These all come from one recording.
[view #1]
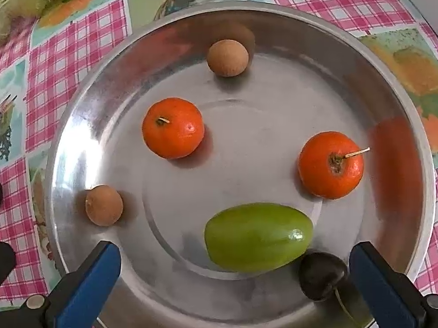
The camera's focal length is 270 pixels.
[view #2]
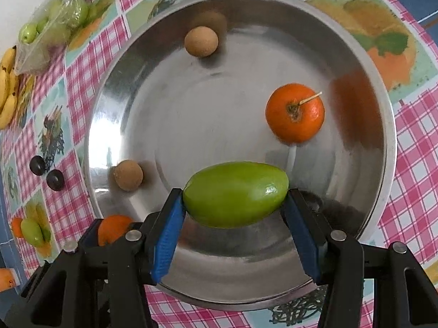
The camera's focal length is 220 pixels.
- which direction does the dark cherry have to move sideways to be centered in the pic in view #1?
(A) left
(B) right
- A
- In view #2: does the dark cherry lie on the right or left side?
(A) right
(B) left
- B
